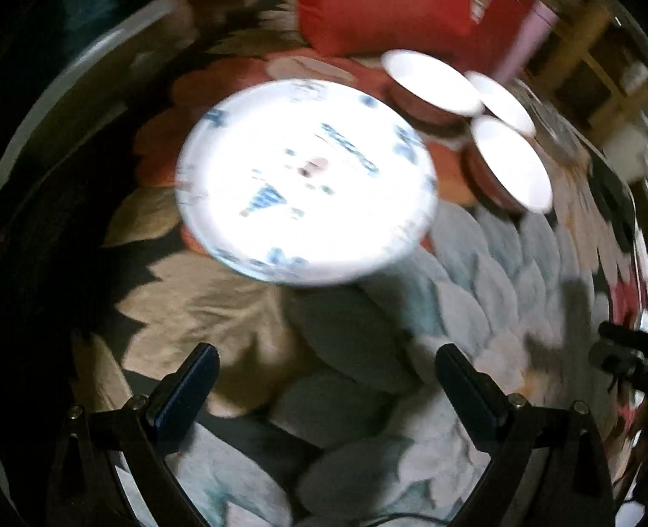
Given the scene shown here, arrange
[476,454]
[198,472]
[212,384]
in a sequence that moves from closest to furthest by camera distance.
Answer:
[212,384] → [198,472] → [476,454]

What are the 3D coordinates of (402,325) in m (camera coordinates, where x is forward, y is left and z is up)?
(0.180, -0.056, -0.044)

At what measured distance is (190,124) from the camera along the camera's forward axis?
0.688 ft

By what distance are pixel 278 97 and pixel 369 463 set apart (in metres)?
0.30

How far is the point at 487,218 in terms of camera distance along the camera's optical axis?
0.724 ft

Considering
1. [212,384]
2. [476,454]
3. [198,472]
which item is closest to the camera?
[212,384]

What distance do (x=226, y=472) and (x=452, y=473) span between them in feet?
0.58

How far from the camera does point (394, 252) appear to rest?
6.13 inches

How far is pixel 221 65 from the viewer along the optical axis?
244 mm

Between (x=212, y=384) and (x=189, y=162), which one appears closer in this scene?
(x=212, y=384)

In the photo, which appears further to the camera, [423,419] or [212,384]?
[423,419]

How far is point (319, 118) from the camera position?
21.2 cm

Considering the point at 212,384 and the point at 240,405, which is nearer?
the point at 212,384

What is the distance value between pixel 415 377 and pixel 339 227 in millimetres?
122

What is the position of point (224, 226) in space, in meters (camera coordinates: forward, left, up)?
(0.171, 0.068, 0.025)

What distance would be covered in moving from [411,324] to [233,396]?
0.442 ft

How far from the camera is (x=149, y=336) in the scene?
15.4 cm

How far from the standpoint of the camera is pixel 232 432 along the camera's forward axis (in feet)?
0.47

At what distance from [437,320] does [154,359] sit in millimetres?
211

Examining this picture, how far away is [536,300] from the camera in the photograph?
0.666ft

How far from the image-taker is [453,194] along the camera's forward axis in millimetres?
221

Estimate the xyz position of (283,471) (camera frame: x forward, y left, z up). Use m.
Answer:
(0.139, 0.029, -0.143)

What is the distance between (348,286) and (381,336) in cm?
4.2
